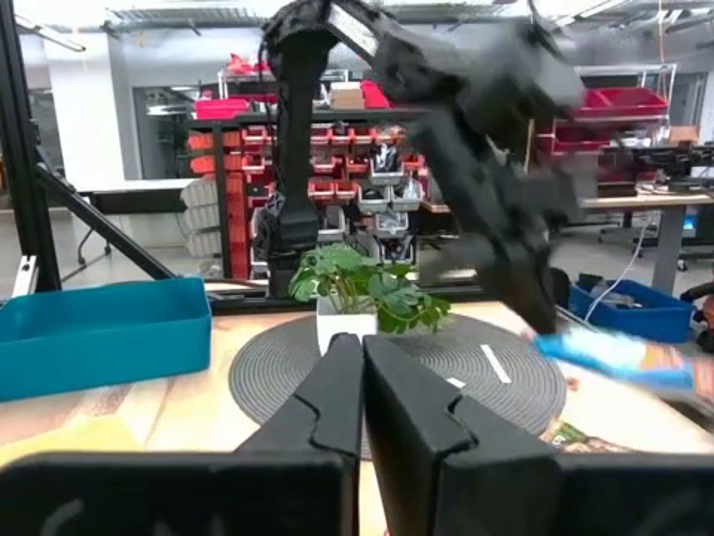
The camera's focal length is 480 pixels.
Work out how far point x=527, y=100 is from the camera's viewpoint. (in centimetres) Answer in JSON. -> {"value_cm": 35.7}
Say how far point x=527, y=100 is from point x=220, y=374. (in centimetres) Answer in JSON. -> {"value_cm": 40.6}
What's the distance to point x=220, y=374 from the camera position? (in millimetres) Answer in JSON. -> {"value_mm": 533}
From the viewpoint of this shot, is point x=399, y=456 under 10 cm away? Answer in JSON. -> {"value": true}
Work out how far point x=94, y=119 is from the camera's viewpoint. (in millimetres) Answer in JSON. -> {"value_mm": 4328}
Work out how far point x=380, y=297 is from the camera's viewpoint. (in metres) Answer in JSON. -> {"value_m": 0.504}
